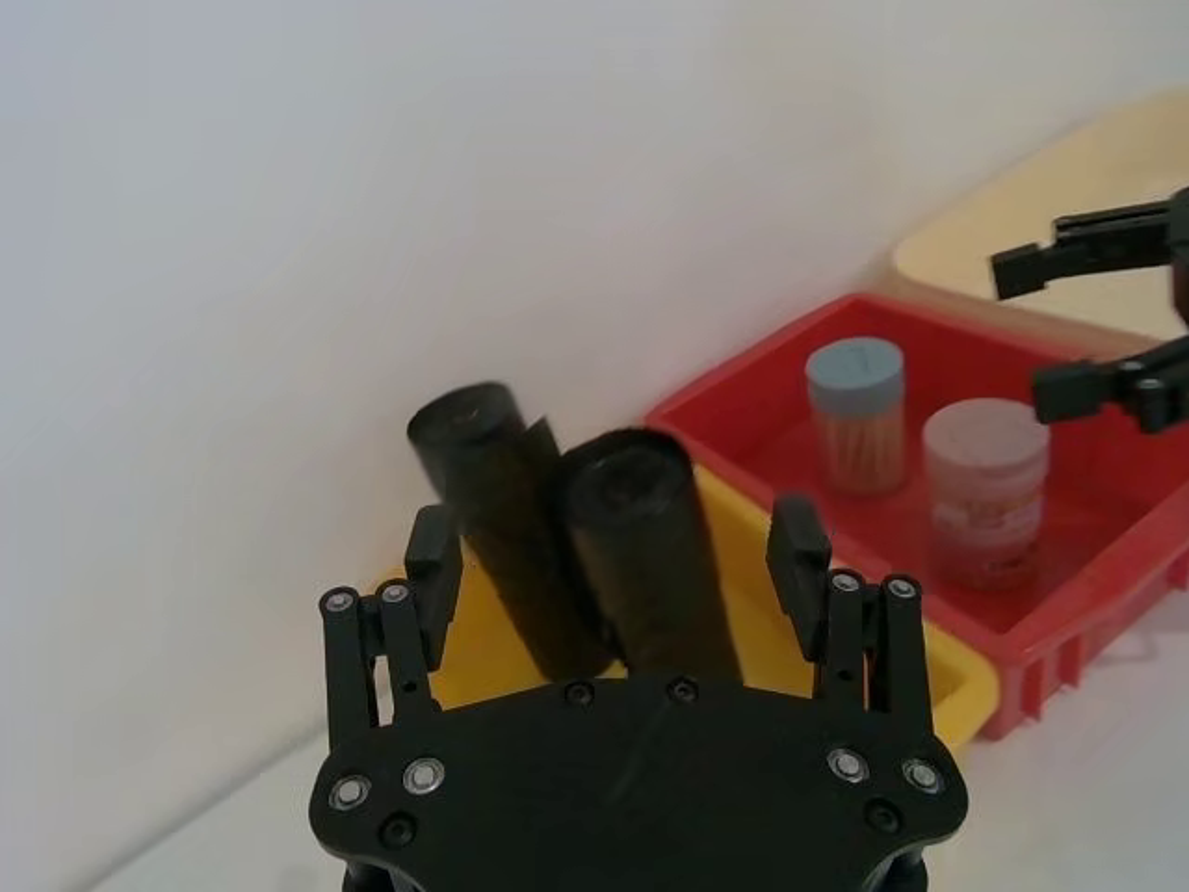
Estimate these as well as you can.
How far away from the viewer does the pink-lidded jar @ <985, 445> sit (inches)? Answer in JSON.
Answer:
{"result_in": 12.4}
What's the span of the pink-lidded jar @ <985, 445> along its longest direction (inches)? Answer in JSON.
Answer:
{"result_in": 3.6}
